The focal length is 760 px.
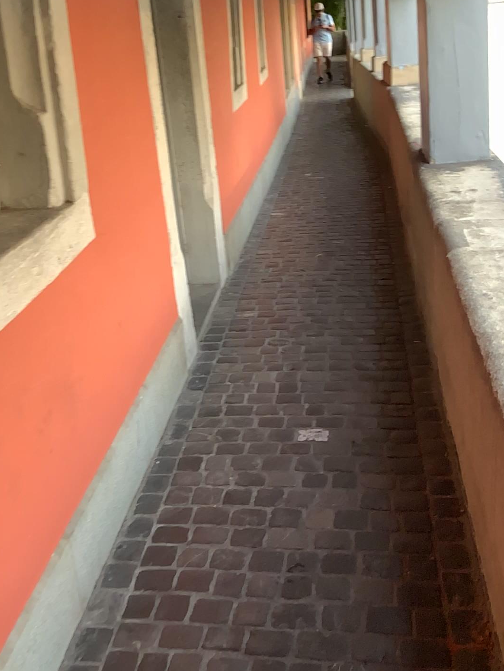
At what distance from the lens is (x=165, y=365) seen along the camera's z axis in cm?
296

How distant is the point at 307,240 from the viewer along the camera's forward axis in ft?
16.1

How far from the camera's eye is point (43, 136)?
1986mm

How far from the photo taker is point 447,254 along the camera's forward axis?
8.36 feet

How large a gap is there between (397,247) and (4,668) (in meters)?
2.94

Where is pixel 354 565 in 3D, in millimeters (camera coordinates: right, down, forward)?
(272, 612, 2068)

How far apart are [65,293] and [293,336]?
1681 mm

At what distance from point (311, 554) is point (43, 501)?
0.76 metres

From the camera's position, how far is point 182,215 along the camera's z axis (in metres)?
3.59

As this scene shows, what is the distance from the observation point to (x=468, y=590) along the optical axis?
1.94 m

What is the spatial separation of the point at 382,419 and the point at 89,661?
136 cm

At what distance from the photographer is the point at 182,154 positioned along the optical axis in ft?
11.9

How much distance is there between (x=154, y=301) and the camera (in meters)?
2.87

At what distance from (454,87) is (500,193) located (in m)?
0.86

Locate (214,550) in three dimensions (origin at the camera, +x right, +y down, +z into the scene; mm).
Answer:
(-104, 604, 2174)

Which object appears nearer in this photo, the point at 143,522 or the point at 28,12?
the point at 28,12

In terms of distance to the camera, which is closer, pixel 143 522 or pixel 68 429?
pixel 68 429

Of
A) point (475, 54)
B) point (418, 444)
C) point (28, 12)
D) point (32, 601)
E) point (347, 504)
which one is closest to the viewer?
point (32, 601)

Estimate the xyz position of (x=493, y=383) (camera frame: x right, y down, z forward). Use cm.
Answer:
(54, 11, 171)

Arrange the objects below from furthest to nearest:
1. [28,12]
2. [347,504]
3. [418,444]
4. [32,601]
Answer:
[418,444]
[347,504]
[28,12]
[32,601]

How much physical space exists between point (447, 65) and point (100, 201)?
215cm

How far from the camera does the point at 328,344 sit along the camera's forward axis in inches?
136

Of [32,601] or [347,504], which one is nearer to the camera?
[32,601]
